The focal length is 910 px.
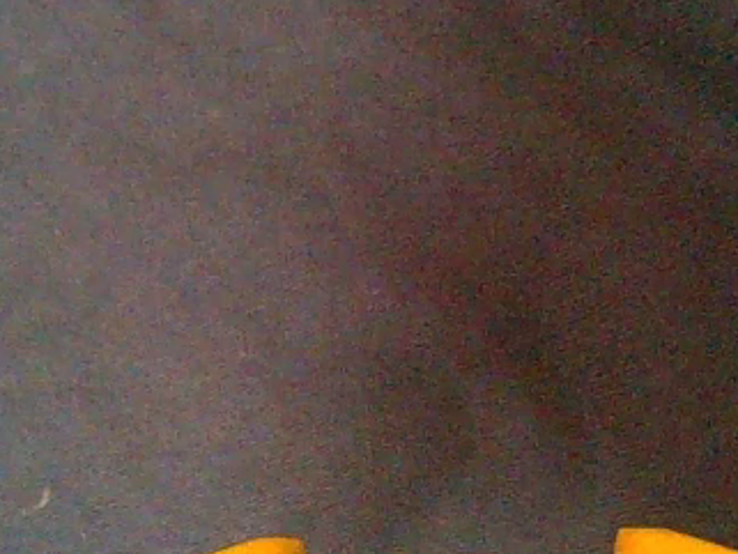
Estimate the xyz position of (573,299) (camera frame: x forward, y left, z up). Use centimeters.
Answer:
(12.2, -2.8, -0.3)

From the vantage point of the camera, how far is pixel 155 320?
14.9cm

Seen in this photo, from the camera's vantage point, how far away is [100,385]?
153mm

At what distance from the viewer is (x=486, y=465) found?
127 mm

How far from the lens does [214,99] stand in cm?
14.5

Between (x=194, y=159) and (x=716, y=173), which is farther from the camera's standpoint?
(x=194, y=159)

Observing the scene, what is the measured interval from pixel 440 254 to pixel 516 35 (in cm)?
3.3

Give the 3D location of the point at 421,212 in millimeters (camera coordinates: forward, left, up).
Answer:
(131, -8, 9)

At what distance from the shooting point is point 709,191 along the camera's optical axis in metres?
0.115

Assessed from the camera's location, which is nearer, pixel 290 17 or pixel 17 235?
pixel 290 17

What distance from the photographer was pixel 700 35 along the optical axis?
11.5cm

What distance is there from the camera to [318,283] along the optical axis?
13.7 cm

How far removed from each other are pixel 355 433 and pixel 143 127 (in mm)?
61

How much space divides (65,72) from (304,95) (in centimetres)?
4.6

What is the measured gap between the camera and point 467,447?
128mm

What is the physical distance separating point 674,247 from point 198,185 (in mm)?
74

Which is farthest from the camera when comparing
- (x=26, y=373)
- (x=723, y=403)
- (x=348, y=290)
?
(x=26, y=373)

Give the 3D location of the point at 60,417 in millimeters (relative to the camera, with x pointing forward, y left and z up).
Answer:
(156, 51, -23)

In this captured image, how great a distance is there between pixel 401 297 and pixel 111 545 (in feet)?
0.212

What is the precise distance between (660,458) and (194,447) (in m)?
0.071

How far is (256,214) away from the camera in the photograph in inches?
5.57

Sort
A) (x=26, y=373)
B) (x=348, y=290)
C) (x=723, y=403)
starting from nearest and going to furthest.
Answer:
(x=723, y=403) → (x=348, y=290) → (x=26, y=373)
